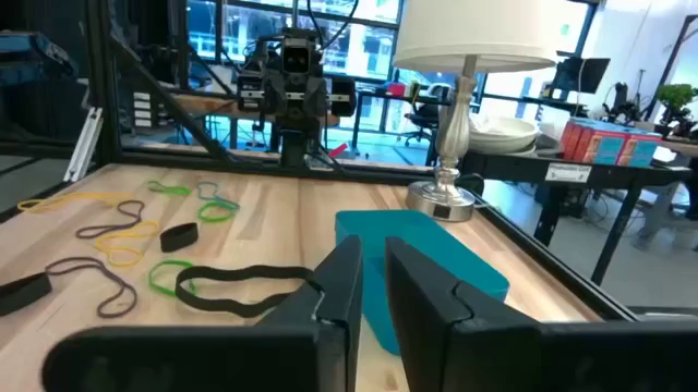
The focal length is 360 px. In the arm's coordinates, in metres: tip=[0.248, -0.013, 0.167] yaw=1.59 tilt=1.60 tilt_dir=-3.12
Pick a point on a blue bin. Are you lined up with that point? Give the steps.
Blue bin: at (408, 224)
Going straight down, the gripper lands: below the image
Offset right in the image: about 0.085 m
Offset up in the image: about 0.343 m
Image right, in the arm's axes = (cos(yaw), sin(yaw)) = (cos(1.59), sin(1.59)) = (-0.019, 1.000)
Image up, in the arm's axes = (-sin(yaw), cos(yaw)) = (-1.000, -0.019)
Move = offset right * image right + offset up * image up = 0.085 * (-0.019, 1.000) + 0.343 * (-1.000, -0.019) = (-0.345, 0.078) m
Target = tip + move = (0.248, -0.013) + (-0.345, 0.078) = (-0.097, 0.065) m
Length of the move = sqrt((-0.345)^2 + 0.078^2) = 0.354 m
Lined up (within 0.02 m)? 0.354 >= 0.02, so no
